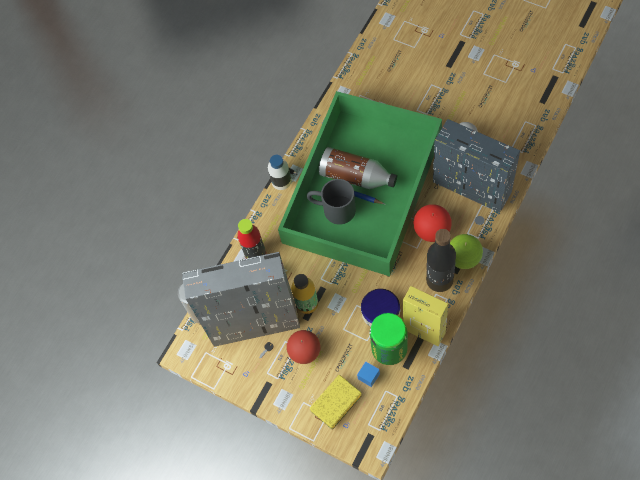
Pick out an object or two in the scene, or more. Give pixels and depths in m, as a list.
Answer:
- bottle [355,169]: 2.162 m

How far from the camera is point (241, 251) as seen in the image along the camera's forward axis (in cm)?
217.6

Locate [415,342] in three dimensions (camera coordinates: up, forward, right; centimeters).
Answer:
(-22.1, 205.0, 20.6)

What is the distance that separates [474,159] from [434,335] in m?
0.381

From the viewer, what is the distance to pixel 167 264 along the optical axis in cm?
316.2

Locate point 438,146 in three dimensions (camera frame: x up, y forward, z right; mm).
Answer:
(201, 2049, 255)

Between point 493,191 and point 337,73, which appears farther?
point 337,73

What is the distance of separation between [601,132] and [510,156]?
53.49 inches

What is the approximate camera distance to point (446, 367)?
293.3cm

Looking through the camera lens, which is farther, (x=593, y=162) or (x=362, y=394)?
(x=593, y=162)

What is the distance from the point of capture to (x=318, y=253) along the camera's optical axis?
2149 millimetres

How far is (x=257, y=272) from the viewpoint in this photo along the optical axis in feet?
6.008

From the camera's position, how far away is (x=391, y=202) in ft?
7.191

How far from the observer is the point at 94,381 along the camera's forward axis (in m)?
3.013

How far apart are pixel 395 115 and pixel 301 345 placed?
604 mm

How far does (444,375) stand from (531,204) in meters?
0.656

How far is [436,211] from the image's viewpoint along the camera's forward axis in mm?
2091

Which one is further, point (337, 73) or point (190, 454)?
point (190, 454)
